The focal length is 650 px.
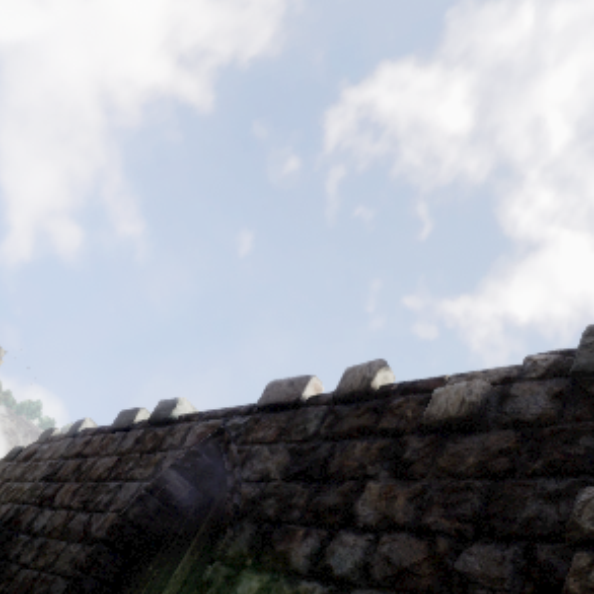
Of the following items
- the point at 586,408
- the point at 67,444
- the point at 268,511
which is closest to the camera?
the point at 586,408

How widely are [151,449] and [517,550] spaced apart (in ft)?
15.2

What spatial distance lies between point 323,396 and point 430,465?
1622 millimetres

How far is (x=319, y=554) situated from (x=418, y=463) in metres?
0.93

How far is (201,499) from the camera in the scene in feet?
21.0

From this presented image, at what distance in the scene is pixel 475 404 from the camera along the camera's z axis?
15.2 ft

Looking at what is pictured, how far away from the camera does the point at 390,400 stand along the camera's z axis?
210 inches

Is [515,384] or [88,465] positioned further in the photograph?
[88,465]

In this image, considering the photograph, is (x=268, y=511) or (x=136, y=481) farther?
(x=136, y=481)

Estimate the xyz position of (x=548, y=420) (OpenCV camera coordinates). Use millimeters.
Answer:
(1507, 802, 4270)

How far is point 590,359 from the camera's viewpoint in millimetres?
4425

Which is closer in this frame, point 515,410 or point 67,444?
point 515,410

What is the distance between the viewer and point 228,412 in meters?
6.82

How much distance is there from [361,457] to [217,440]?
198cm

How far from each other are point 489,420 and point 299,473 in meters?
1.57

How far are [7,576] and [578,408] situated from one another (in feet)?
20.9

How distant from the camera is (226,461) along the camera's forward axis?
6.11 meters

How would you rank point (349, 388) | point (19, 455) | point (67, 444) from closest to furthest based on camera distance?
1. point (349, 388)
2. point (67, 444)
3. point (19, 455)

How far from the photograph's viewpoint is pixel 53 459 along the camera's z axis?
896 cm

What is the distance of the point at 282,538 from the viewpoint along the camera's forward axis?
4.76 meters

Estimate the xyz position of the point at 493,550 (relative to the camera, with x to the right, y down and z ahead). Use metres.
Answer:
(1.06, 1.43, 3.70)

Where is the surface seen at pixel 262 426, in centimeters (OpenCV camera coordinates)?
(-35, 128, 614)

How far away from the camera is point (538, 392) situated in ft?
14.8
